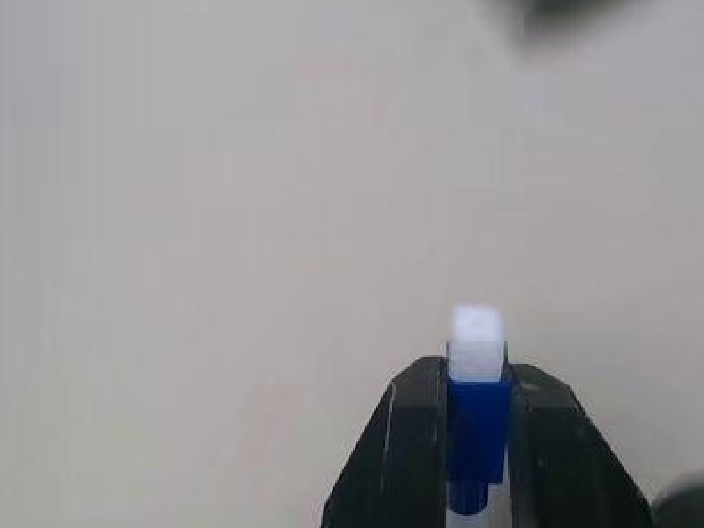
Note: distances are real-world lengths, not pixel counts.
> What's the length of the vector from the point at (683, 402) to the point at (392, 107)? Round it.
~13 cm
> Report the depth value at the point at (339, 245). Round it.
~21 cm
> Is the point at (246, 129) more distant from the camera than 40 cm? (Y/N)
N
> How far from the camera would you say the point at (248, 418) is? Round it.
~20 cm
